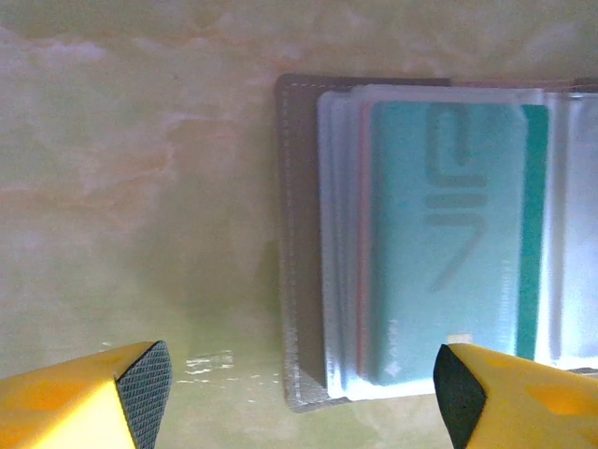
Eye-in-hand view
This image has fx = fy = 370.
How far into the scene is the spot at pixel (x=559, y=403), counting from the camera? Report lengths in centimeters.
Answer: I'd estimate 7.1 cm.
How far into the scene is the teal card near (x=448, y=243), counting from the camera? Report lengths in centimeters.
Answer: I'd estimate 11.2 cm.
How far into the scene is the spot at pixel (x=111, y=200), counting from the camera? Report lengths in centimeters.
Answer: I'd estimate 10.9 cm.
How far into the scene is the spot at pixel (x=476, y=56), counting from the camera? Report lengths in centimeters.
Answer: I'd estimate 12.2 cm.
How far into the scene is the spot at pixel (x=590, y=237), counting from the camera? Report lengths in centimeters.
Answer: I'd estimate 12.3 cm.
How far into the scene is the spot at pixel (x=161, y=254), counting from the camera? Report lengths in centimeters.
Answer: I'd estimate 11.3 cm.
